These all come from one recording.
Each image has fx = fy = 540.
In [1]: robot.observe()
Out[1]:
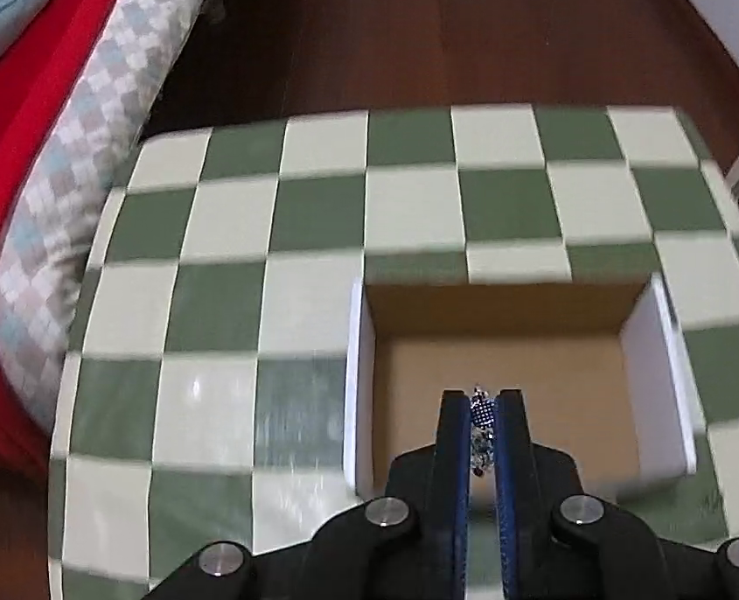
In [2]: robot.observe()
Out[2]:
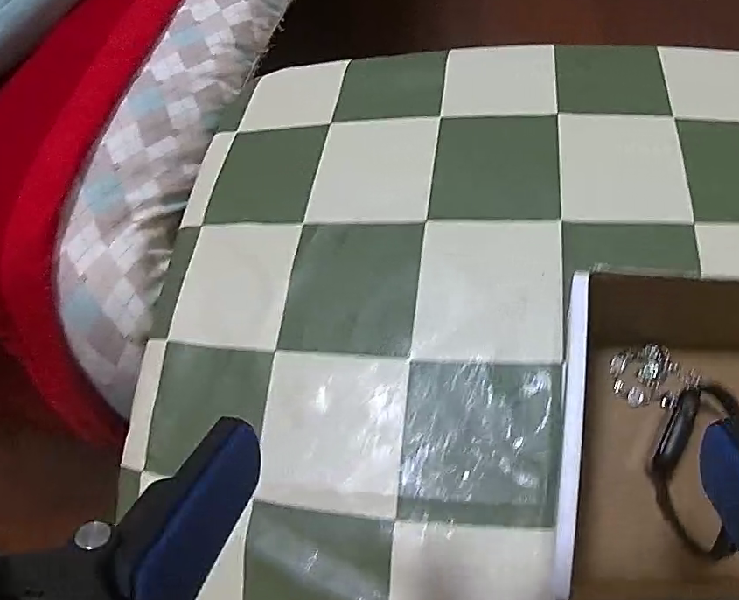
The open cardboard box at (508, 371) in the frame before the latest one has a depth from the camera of fourteen inches.
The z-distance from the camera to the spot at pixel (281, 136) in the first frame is nineteen inches.
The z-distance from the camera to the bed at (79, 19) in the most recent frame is eighteen inches.
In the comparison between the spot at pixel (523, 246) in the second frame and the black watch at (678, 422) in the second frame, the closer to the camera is the black watch at (678, 422) in the second frame.
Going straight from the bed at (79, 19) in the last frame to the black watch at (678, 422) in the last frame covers twenty-five inches.
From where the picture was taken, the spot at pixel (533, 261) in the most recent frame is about eleven inches away.
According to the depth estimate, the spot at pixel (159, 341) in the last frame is thirteen inches from the camera.
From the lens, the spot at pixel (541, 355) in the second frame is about ten inches away.
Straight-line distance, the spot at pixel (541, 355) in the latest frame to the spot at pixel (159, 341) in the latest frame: nine inches.
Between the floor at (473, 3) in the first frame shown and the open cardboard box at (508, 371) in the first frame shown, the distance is fifty-two inches.
